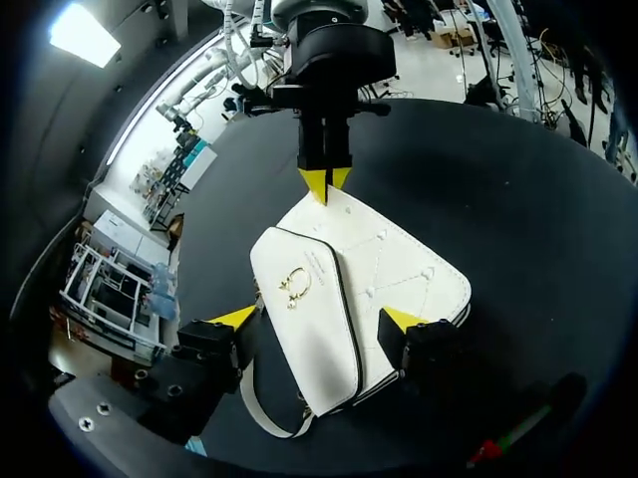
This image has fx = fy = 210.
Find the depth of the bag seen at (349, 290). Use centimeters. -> 14.8
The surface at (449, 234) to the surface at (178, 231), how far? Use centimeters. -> 561.9
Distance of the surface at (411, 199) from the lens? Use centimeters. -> 21.1
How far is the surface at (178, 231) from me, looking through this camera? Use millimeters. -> 4458
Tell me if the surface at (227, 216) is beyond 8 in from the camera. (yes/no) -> yes
